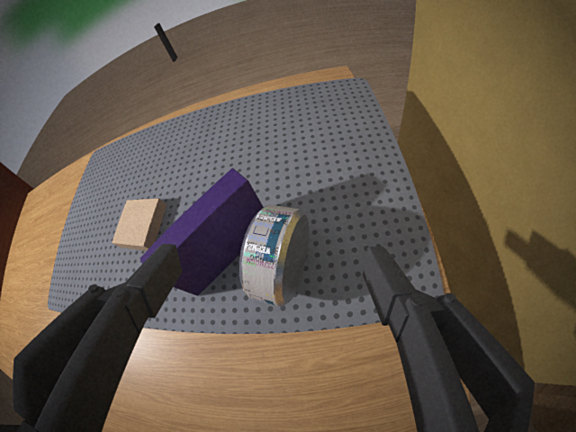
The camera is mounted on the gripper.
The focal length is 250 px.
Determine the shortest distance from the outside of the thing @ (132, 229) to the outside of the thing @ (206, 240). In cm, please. About 7.4 cm
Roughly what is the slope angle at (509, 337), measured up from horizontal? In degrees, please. About 90 deg
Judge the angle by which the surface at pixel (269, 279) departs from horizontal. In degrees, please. About 40 deg
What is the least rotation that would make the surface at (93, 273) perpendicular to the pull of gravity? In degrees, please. About 0 deg
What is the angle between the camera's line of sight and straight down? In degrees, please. About 29 deg
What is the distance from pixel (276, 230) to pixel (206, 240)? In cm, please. About 7.3 cm
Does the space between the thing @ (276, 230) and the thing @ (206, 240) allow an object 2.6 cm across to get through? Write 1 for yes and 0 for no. 0
